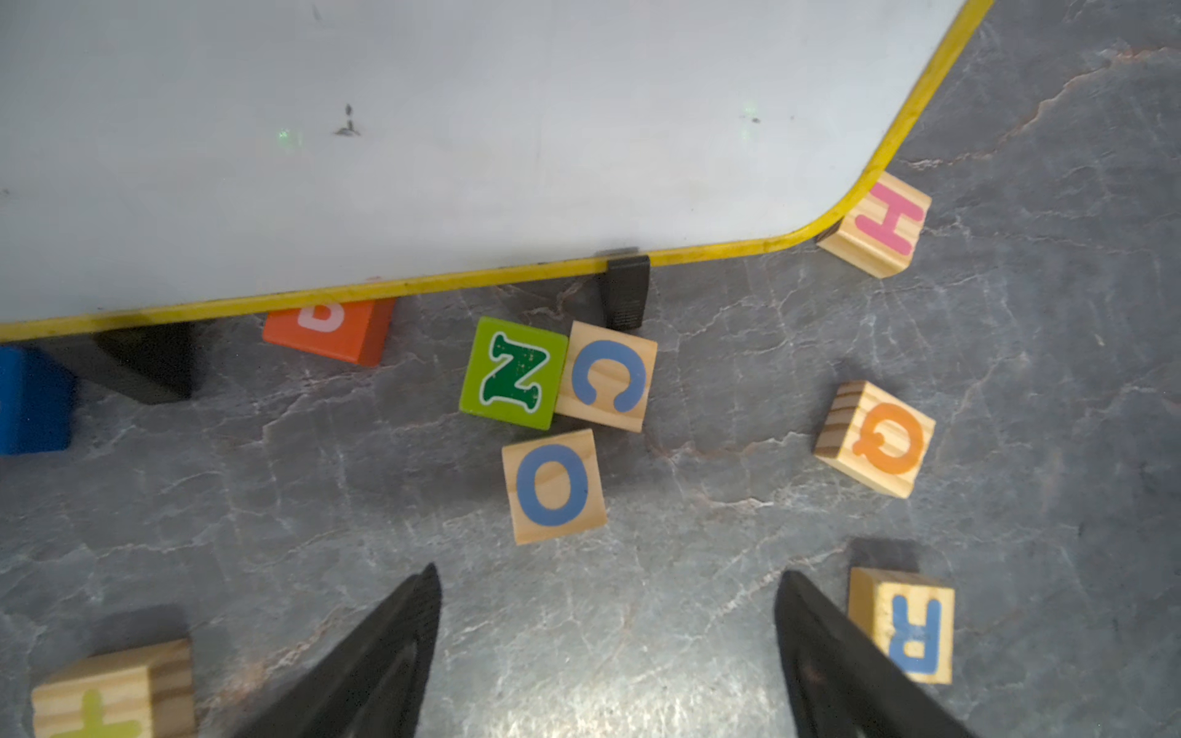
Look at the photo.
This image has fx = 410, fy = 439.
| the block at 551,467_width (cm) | 2.9 |
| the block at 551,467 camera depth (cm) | 13.3 |
